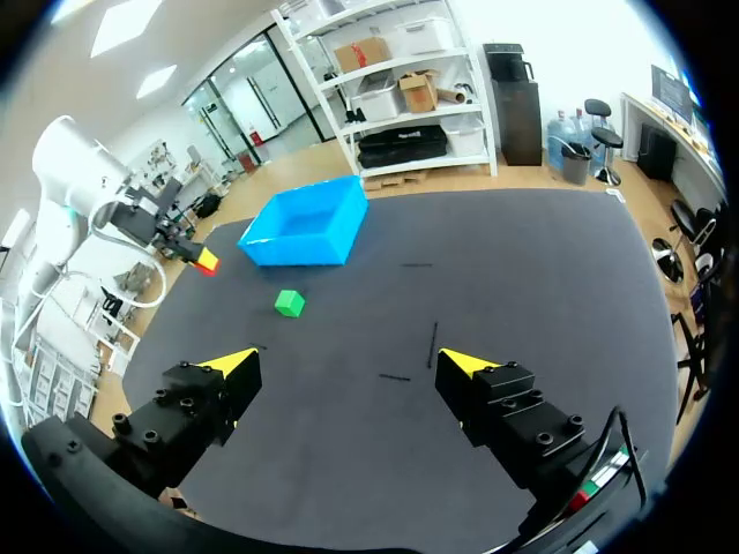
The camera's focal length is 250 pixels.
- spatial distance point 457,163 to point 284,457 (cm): 189
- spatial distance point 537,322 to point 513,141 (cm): 180
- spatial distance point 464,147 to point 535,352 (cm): 171
